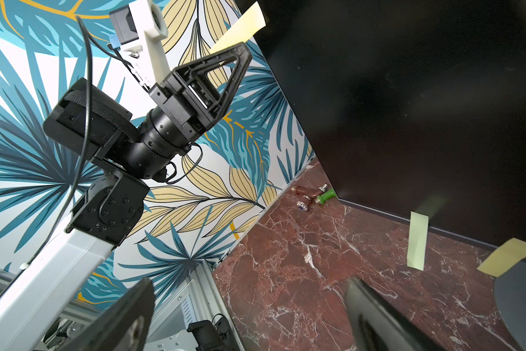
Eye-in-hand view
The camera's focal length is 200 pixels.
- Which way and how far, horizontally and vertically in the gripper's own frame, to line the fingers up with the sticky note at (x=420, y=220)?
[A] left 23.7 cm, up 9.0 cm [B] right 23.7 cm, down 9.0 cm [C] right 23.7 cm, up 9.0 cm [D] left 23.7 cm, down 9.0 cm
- B
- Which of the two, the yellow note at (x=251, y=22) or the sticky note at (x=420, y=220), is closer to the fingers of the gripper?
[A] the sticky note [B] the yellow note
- B
